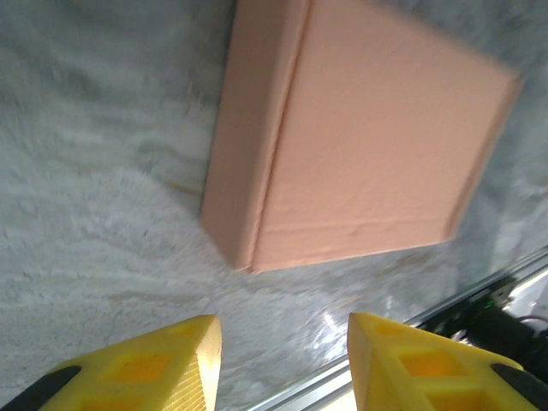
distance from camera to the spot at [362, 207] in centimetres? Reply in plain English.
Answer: Relative to the camera, the spot at [362, 207] sits at a depth of 15.0 centimetres.
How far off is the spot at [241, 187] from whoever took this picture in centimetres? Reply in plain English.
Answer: From where the picture was taken, the spot at [241, 187] is about 12.3 centimetres away.
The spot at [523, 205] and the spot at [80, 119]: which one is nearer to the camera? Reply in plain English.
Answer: Out of the spot at [523, 205] and the spot at [80, 119], closest to the camera is the spot at [80, 119].
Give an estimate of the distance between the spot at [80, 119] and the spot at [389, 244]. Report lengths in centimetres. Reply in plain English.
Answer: The estimated distance from the spot at [389, 244] to the spot at [80, 119] is 14.9 centimetres.
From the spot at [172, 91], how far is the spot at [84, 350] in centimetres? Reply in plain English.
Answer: The segment joining the spot at [172, 91] and the spot at [84, 350] has a length of 12.3 centimetres.
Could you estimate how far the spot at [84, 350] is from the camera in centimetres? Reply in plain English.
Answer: The spot at [84, 350] is at a depth of 15.2 centimetres.
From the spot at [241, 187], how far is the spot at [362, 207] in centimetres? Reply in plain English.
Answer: distance from the spot at [241, 187] to the spot at [362, 207] is roughly 5.8 centimetres
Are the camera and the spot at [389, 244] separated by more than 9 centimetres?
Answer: yes
